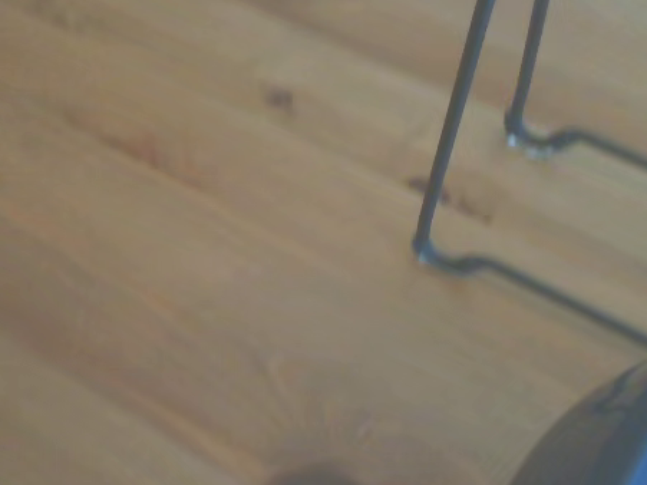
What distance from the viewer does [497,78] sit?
0.385 metres

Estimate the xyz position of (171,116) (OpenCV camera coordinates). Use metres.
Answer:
(-0.064, -0.053, 0.371)

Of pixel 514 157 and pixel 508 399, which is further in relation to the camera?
pixel 514 157

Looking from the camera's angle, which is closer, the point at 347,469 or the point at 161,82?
the point at 347,469

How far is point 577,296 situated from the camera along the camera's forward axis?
12.71 inches

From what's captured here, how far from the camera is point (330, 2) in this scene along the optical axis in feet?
1.357

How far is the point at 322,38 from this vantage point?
15.72 inches

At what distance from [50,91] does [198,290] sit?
125 millimetres

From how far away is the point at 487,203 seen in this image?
34.6cm

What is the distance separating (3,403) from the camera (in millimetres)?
296

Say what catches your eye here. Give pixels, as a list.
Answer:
- rack (452, 121)

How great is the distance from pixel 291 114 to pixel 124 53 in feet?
0.278

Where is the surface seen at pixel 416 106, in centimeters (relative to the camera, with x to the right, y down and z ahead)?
(3.9, -5.7, 37.5)

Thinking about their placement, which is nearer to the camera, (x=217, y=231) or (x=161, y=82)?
(x=217, y=231)

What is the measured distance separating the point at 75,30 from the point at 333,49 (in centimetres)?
11.9

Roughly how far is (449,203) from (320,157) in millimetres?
55

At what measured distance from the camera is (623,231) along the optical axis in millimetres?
339

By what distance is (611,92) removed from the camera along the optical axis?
1.245 ft
